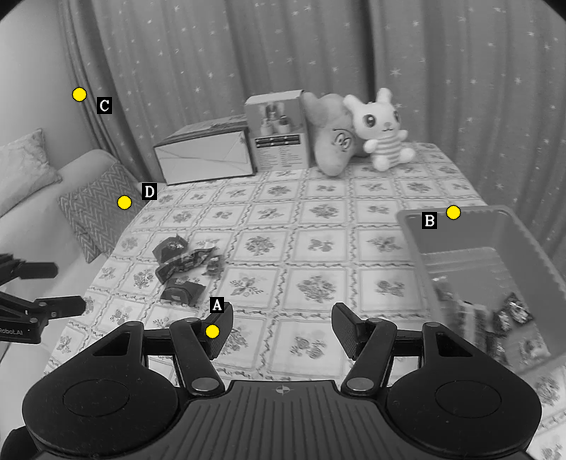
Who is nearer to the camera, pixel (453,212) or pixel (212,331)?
pixel (212,331)
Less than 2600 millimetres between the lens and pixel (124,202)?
yes
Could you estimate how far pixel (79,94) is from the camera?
approx. 1040 millimetres
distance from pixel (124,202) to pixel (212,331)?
approx. 1311 millimetres
